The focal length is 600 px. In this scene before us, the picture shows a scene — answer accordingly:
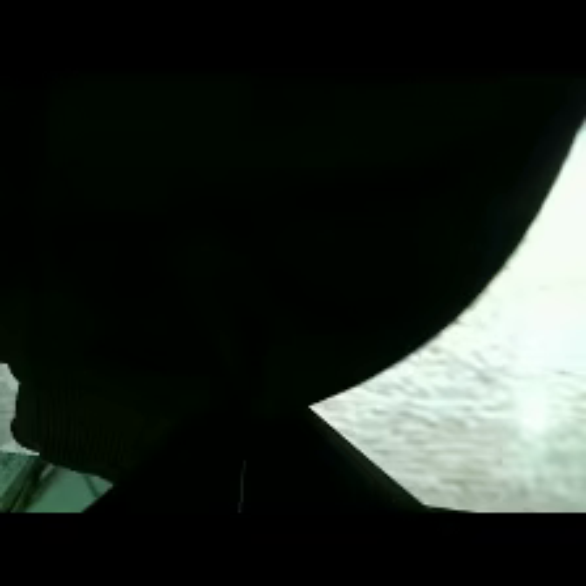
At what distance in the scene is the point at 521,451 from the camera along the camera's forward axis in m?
0.148

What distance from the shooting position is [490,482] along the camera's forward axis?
155mm

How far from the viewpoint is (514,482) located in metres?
0.152

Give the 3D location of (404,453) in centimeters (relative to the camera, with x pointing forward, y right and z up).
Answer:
(16.4, 4.1, -3.5)

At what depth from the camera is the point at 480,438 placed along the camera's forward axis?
15.2 cm

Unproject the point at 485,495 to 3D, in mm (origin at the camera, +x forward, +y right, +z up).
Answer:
(157, 60, -45)

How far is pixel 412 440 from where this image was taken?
161 mm

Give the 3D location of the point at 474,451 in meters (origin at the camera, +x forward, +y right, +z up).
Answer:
(0.154, 0.056, -0.032)

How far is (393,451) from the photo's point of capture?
16.5 cm

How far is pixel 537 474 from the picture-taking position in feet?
0.487

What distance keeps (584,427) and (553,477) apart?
0.054 ft

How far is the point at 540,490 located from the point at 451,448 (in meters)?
0.023

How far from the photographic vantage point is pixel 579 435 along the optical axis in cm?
14.0

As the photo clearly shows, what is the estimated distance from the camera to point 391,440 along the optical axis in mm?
164
